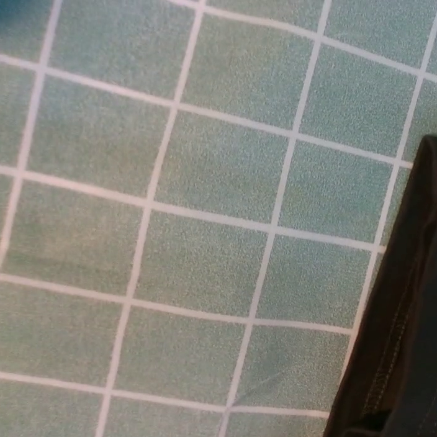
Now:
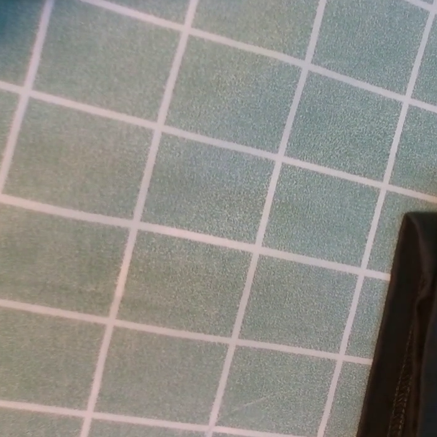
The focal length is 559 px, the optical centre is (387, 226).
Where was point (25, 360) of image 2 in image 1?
[44, 338]
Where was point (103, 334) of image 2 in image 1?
[121, 314]
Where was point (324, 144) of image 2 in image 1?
[338, 121]
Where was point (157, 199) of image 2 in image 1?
[171, 177]
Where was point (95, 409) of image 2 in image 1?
[114, 386]
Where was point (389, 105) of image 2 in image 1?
[404, 79]
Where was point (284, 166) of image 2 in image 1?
[298, 143]
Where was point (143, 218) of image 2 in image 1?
[156, 197]
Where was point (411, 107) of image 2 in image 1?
[425, 81]
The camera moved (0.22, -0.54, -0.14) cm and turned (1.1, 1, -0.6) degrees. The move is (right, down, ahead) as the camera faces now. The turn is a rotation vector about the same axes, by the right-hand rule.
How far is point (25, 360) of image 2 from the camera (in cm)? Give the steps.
In image 1: (44, 338)
Lens distortion: small
With the camera's turn undone = (44, 338) rotated by (-1.1, -1, 0.6) degrees = (28, 347)
Parallax in y = 347 - 360 = -13 px
Pixels from centre = 347 - 226 = 121 px
Depth = (focal length · move down - pixels from centre · move ahead) / parallax = (559 · (-0.54) - 121 · (-0.14)) / (-13) = (-301.86 - (-16.94)) / (-13) = -284.92 / (-13) = 21.9 cm
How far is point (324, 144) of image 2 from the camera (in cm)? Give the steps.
In image 1: (338, 121)
Lens distortion: small
With the camera's turn undone = (338, 121) rotated by (-1.1, -1, 0.6) degrees = (329, 131)
Parallax in y = 131 - 144 = -13 px
Pixels from centre = 131 - 226 = -95 px
Depth = (focal length · move down - pixels from centre · move ahead) / parallax = (559 · (-0.54) - (-95) · (-0.14)) / (-13) = (-301.86 - 13.3) / (-13) = -315.16 / (-13) = 24.2 cm
